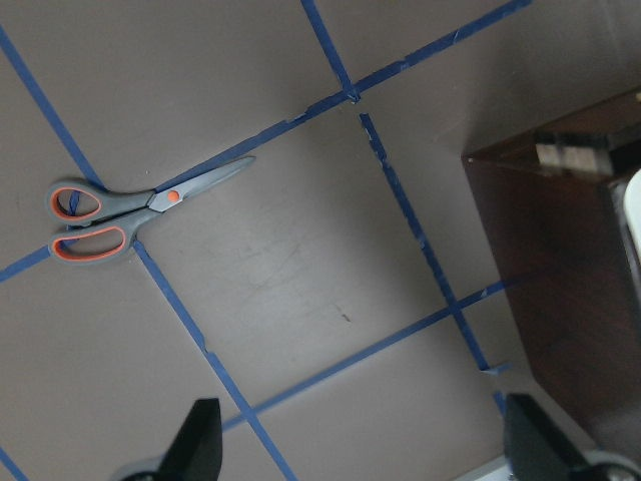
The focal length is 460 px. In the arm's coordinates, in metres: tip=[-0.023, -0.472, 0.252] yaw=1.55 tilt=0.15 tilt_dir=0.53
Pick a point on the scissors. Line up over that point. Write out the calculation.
Scissors: pixel (121, 214)
Where the gripper would land: (315, 243)
Offset right in the image ≈ -0.160 m
Offset up in the image ≈ 0.029 m
Image right, in the arm's axes = (cos(yaw), sin(yaw)) = (cos(1.55), sin(1.55)) = (0.021, 1.000)
Image up, in the arm's axes = (-sin(yaw), cos(yaw)) = (-1.000, 0.021)
Move = offset right * image right + offset up * image up = -0.160 * (0.021, 1.000) + 0.029 * (-1.000, 0.021) = (-0.032, -0.159) m
Target = tip + move = (-0.023, -0.472) + (-0.032, -0.159) = (-0.055, -0.631) m
Distance to move = sqrt((-0.032)^2 + (-0.159)^2) = 0.162 m
Lined up before moving (within 0.02 m)? 0.162 >= 0.02, so no
